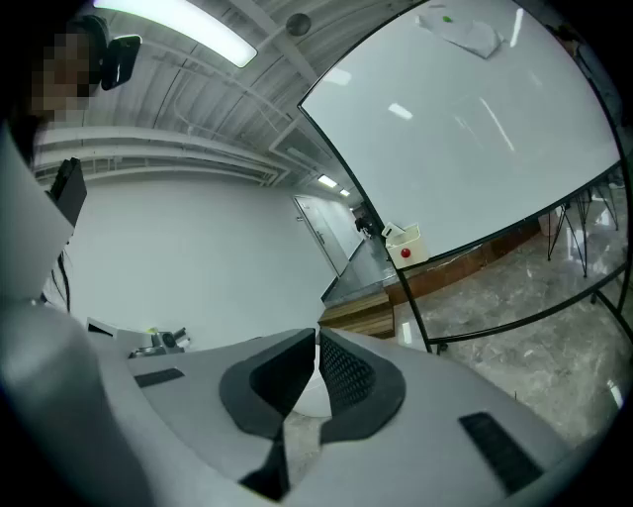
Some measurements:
- red button in frame: Yes.
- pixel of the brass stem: Not found.
